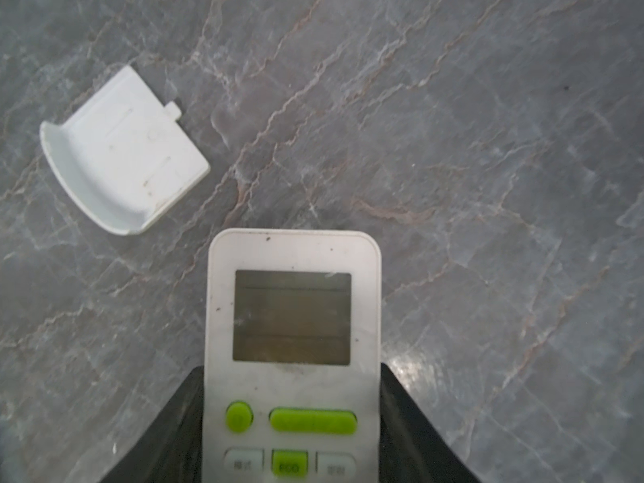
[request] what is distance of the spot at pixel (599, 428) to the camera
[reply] 10.9 cm
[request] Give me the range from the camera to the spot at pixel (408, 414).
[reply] 6.7 cm
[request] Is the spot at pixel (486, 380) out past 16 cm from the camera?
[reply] No
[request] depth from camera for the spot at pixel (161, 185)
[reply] 9.4 cm
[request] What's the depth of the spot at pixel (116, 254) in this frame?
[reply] 9.6 cm
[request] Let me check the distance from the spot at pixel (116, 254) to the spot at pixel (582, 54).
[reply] 18.6 cm
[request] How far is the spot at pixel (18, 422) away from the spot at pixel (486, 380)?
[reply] 17.6 cm
